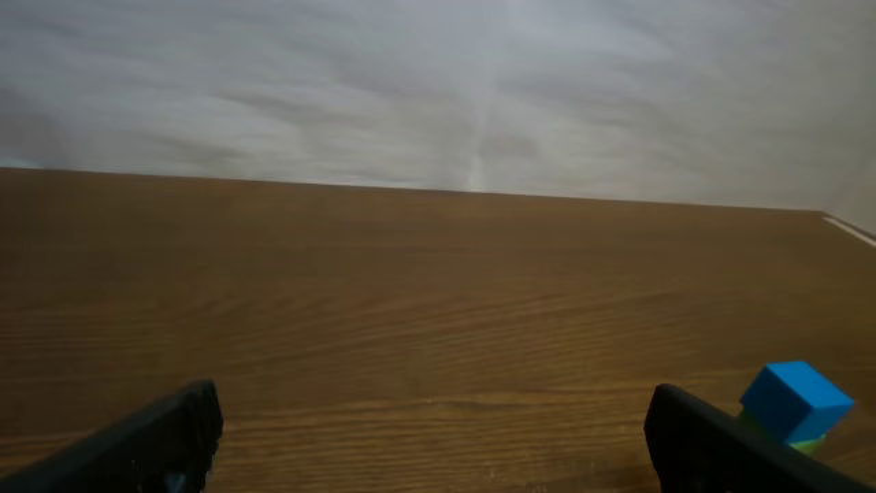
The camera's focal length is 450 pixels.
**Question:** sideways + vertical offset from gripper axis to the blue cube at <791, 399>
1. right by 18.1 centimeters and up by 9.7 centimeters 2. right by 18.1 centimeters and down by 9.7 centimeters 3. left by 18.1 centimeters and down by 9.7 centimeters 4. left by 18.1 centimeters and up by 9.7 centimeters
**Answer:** 2

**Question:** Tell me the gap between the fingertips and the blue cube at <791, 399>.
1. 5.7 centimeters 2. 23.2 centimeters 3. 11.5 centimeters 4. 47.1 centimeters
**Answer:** 2

